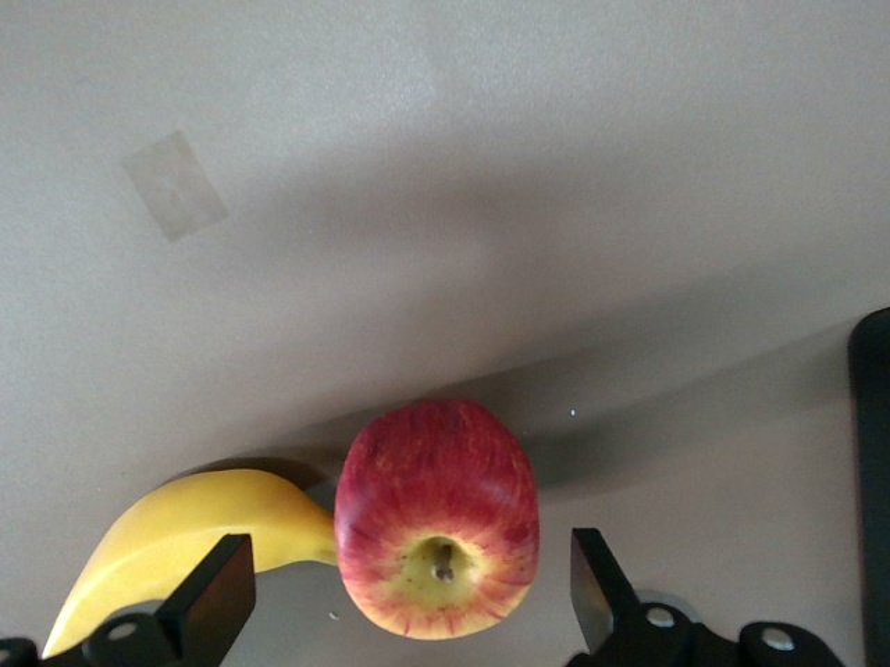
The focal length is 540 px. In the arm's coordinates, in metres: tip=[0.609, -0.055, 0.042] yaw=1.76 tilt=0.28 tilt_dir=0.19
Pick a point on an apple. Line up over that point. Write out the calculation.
Apple: pixel (437, 534)
Spot straight below the gripper: (415, 543)
Offset right in the image ≈ 0.007 m
Offset up in the image ≈ 0.011 m
Image right, in the arm's axes = (cos(yaw), sin(yaw)) = (cos(1.76), sin(1.76)) = (-0.188, 0.982)
Image up, in the arm's axes = (-sin(yaw), cos(yaw)) = (-0.982, -0.188)
Move = offset right · image right + offset up · image up = 0.007 · (-0.188, 0.982) + 0.011 · (-0.982, -0.188) = (-0.012, 0.005) m
Target = tip + move = (0.609, -0.055) + (-0.012, 0.005) = (0.597, -0.050) m
Distance to move = √((-0.012)² + 0.005²) = 0.013 m
Lined up already (within 0.02 m)? 0.013 < 0.02, so yes
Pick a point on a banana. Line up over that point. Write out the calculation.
Banana: pixel (168, 531)
Spot straight below the gripper: (415, 543)
Offset right in the image ≈ -0.087 m
Offset up in the image ≈ -0.011 m (measured parallel to the ground, though from here the point appears above the landing spot)
Image right, in the arm's axes = (cos(yaw), sin(yaw)) = (cos(1.76), sin(1.76)) = (-0.188, 0.982)
Image up, in the arm's axes = (-sin(yaw), cos(yaw)) = (-0.982, -0.188)
Move = offset right · image right + offset up · image up = -0.087 · (-0.188, 0.982) + (-0.011) · (-0.982, -0.188) = (0.027, -0.083) m
Target = tip + move = (0.609, -0.055) + (0.027, -0.083) = (0.636, -0.138) m
Distance to move = √(0.027² + (-0.083)²) = 0.087 m
Lined up already (within 0.02 m)? 0.087 ≥ 0.02, so no
